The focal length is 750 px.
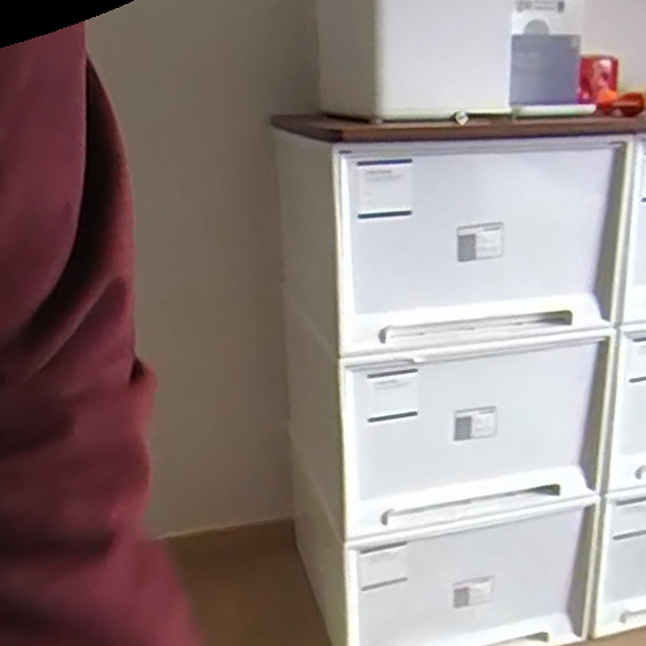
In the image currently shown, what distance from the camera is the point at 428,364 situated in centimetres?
105.3

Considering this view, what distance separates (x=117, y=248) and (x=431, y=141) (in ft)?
2.61

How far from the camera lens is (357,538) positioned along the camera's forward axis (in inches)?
44.22

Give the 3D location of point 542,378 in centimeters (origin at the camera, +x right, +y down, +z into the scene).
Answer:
(33.2, 8.4, 111.5)

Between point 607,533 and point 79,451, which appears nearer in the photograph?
point 79,451

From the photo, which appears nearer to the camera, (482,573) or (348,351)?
(348,351)

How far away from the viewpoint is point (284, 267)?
1404 mm

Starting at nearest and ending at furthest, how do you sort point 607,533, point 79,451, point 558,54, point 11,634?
point 11,634, point 79,451, point 558,54, point 607,533

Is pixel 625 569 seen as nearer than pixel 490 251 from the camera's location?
No

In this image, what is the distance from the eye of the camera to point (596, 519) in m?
1.23

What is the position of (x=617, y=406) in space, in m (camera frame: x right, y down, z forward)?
(0.468, 0.132, 1.166)

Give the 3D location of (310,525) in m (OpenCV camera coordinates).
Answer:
(-0.023, 0.398, 1.483)

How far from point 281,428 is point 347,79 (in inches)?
27.43

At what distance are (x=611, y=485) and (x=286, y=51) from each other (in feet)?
2.98

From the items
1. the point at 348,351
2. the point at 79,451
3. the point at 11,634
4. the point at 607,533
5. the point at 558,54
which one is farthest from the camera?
the point at 607,533

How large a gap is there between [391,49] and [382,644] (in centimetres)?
89.7

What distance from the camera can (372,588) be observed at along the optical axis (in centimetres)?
115.3

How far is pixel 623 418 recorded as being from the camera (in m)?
1.17

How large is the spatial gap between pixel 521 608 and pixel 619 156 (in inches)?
29.25

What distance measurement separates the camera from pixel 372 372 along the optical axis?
3.410ft

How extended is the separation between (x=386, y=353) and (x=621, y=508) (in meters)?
0.53

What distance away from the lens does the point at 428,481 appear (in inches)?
44.13

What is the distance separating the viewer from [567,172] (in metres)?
1.04
